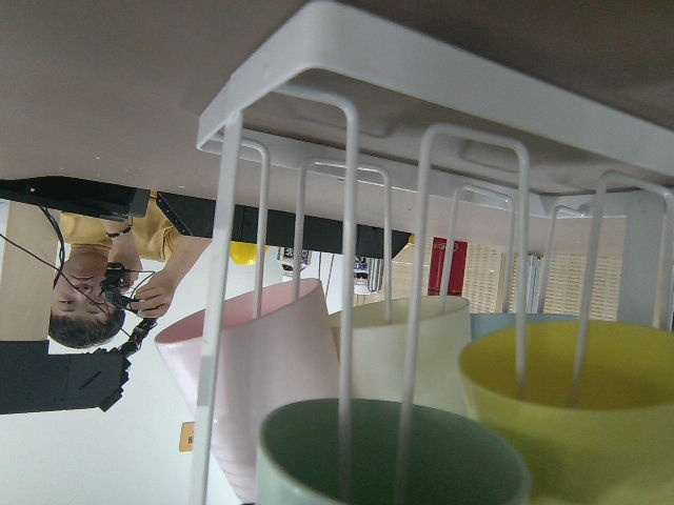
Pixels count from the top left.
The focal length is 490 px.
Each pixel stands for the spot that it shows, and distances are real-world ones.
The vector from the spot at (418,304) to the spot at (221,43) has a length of 93 millimeters.
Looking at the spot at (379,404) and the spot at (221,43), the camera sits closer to the spot at (221,43).
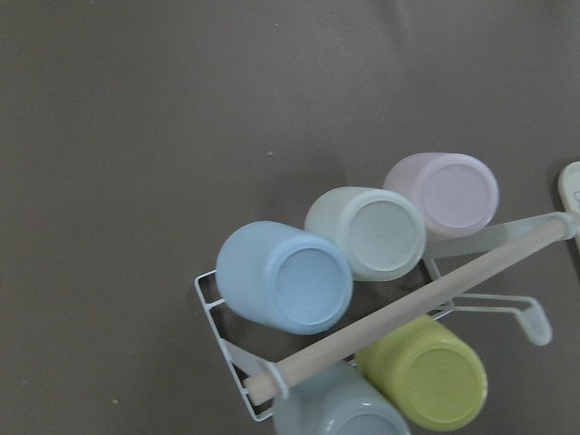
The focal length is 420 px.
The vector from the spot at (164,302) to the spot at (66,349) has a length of 82 millimeters.
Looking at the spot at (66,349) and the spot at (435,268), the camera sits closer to the spot at (66,349).
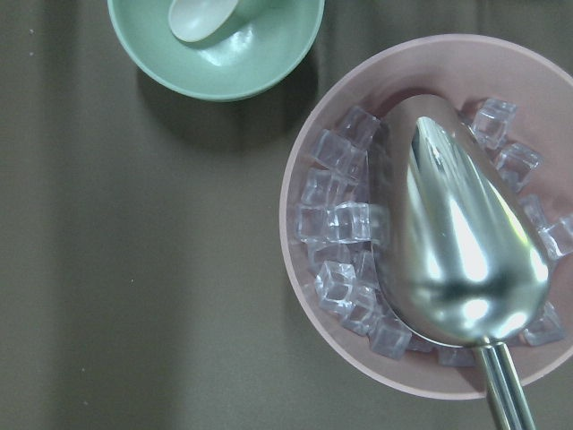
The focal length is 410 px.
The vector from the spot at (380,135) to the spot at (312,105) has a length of 76 millimeters.
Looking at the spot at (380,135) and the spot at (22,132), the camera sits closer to the spot at (380,135).
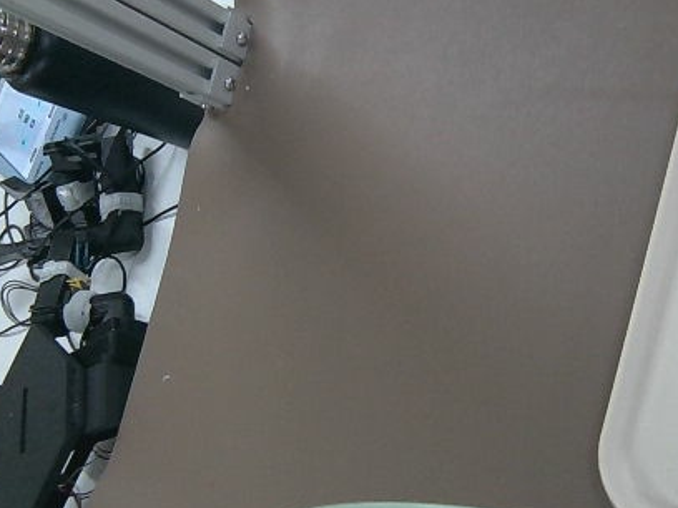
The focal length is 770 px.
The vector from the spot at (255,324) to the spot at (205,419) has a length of 75 millimeters.
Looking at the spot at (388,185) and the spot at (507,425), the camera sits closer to the spot at (507,425).
